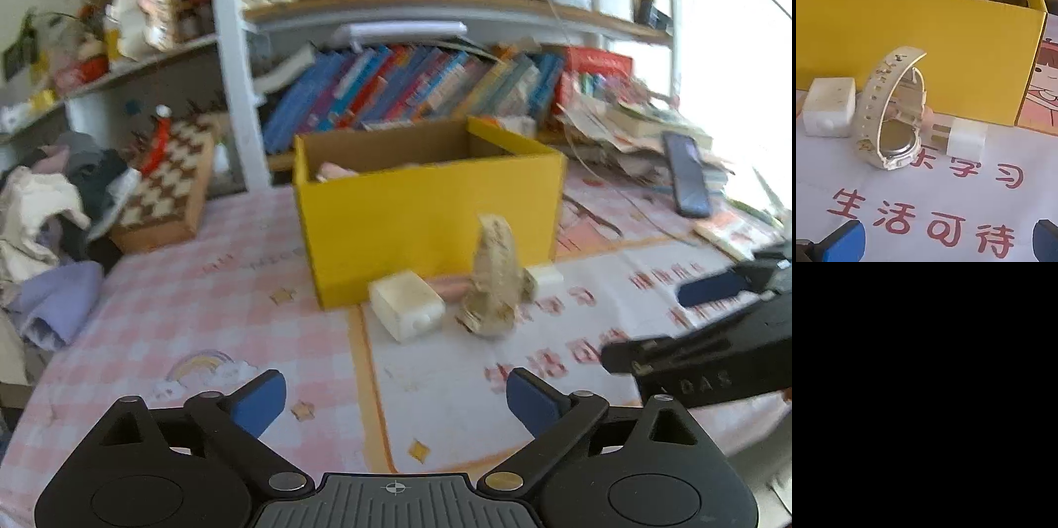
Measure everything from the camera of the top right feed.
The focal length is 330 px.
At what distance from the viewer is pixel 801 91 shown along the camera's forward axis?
33.1 cm

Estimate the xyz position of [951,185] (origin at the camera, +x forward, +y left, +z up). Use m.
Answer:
(0.254, -0.019, -0.042)

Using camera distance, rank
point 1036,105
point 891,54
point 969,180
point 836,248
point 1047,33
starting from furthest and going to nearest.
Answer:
point 1047,33, point 1036,105, point 969,180, point 891,54, point 836,248

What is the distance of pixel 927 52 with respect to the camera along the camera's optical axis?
0.890ft

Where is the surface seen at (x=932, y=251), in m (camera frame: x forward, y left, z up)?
(0.211, -0.003, -0.079)

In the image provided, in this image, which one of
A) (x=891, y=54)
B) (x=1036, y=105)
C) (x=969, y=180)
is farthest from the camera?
(x=1036, y=105)

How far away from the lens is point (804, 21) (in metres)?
0.274

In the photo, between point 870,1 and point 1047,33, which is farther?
point 1047,33

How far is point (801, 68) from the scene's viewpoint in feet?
1.023

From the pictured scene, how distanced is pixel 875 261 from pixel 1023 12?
0.668 ft

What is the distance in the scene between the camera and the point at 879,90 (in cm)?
21.8

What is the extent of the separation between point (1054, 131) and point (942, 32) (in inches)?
5.70

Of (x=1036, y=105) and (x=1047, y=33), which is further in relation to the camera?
(x=1047, y=33)

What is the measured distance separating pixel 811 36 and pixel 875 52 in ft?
0.206

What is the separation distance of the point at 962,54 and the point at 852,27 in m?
0.095

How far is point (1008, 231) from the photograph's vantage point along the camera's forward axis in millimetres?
225

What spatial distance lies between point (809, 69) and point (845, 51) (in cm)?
4.9

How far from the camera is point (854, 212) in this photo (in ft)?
0.755

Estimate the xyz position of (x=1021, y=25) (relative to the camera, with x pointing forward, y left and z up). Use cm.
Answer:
(23.9, -7.1, 8.1)

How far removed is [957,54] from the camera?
0.877ft

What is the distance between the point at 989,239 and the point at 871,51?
7.13 inches

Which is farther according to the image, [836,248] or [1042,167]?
[1042,167]

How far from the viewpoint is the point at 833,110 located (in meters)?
0.270
